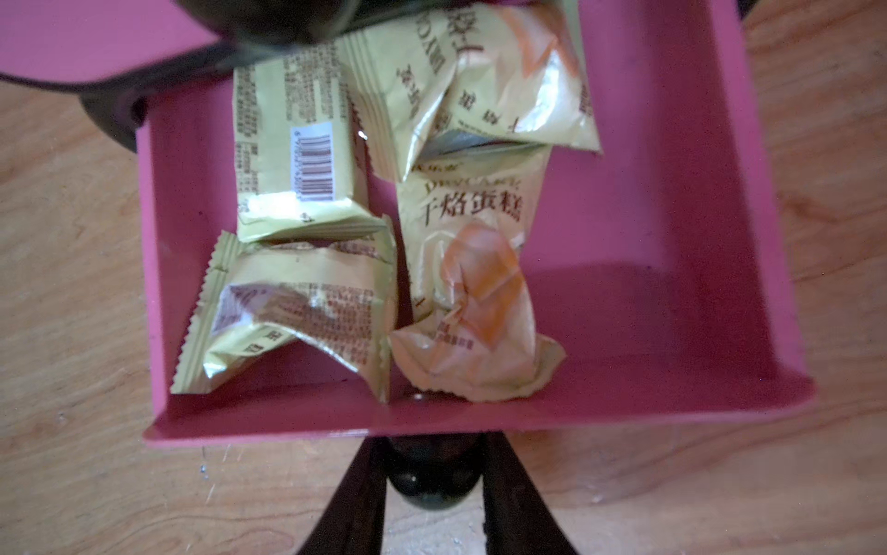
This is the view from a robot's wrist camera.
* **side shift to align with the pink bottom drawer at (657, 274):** Right by 0.072 m.
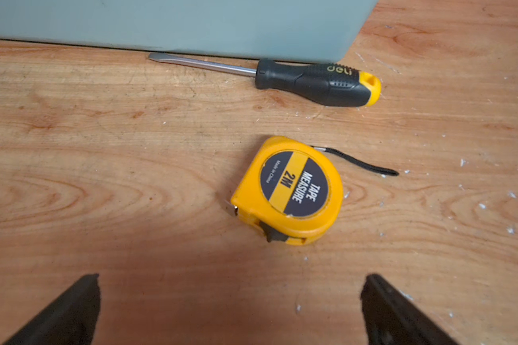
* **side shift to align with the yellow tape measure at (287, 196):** Right by 0.036 m.
